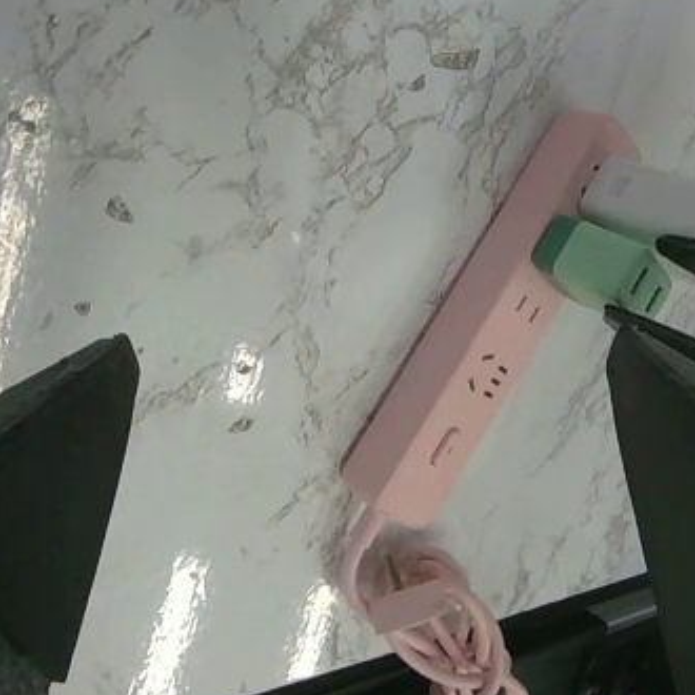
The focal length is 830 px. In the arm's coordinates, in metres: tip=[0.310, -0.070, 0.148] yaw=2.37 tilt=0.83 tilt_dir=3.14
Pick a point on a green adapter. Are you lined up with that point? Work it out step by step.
Green adapter: pixel (592, 264)
Where the gripper would land, going straight down: (89, 193)
Offset right in the picture ≈ 0.181 m
Offset up in the picture ≈ -0.050 m
Picture right, in the arm's axes = (cos(yaw), sin(yaw)) = (cos(2.37), sin(2.37)) = (-0.717, 0.697)
Picture up, in the arm's axes = (-sin(yaw), cos(yaw)) = (-0.697, -0.717)
Move = offset right · picture right + offset up · picture up = 0.181 · (-0.717, 0.697) + (-0.050) · (-0.697, -0.717) = (-0.095, 0.162) m
Goal = tip + move = (0.310, -0.070) + (-0.095, 0.162) = (0.215, 0.092) m
Length of the move = √((-0.095)² + 0.162²) = 0.188 m
Lined up (within 0.02 m)? 0.188 ≥ 0.02, so no
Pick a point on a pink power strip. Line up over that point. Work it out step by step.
Pink power strip: pixel (439, 407)
Where the gripper would land, going straight down: (89, 193)
Offset right in the picture ≈ 0.127 m
Offset up in the picture ≈ -0.111 m
Picture right, in the arm's axes = (cos(yaw), sin(yaw)) = (cos(2.37), sin(2.37)) = (-0.717, 0.697)
Picture up, in the arm's axes = (-sin(yaw), cos(yaw)) = (-0.697, -0.717)
Move = offset right · picture right + offset up · picture up = 0.127 · (-0.717, 0.697) + (-0.111) · (-0.697, -0.717) = (-0.014, 0.168) m
Goal = tip + move = (0.310, -0.070) + (-0.014, 0.168) = (0.296, 0.098) m
Length of the move = √((-0.014)² + 0.168²) = 0.169 m
Lined up before the move (within 0.02 m)? 0.169 ≥ 0.02, so no
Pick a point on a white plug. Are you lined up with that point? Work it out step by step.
White plug: pixel (641, 201)
Where the gripper would land, going straight down: (89, 193)
Offset right in the picture ≈ 0.211 m
Offset up in the picture ≈ -0.029 m
Picture right, in the arm's axes = (cos(yaw), sin(yaw)) = (cos(2.37), sin(2.37)) = (-0.717, 0.697)
Picture up, in the arm's axes = (-sin(yaw), cos(yaw)) = (-0.697, -0.717)
Move = offset right · picture right + offset up · picture up = 0.211 · (-0.717, 0.697) + (-0.029) · (-0.697, -0.717) = (-0.131, 0.168) m
Goal = tip + move = (0.310, -0.070) + (-0.131, 0.168) = (0.179, 0.098) m
Length of the move = √((-0.131)² + 0.168²) = 0.213 m
Lined up (within 0.02 m)? 0.213 ≥ 0.02, so no
